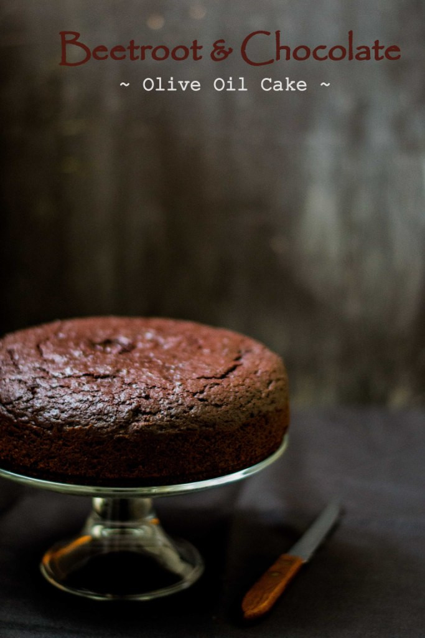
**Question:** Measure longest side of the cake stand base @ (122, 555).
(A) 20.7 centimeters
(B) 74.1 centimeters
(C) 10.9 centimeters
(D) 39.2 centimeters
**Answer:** C

